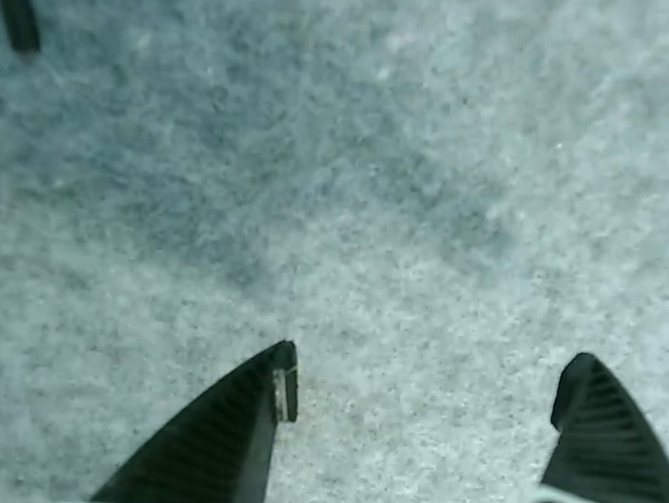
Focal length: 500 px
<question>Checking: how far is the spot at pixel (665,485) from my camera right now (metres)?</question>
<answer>approximately 0.076 metres</answer>
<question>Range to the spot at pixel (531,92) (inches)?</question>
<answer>approximately 4.6 inches</answer>
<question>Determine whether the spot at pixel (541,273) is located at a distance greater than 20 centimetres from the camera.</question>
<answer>no</answer>
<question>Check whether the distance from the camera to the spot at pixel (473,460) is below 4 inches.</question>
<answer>no</answer>
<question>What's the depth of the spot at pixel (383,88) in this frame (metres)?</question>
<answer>approximately 0.115 metres</answer>
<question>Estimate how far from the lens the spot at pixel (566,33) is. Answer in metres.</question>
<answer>approximately 0.111 metres</answer>
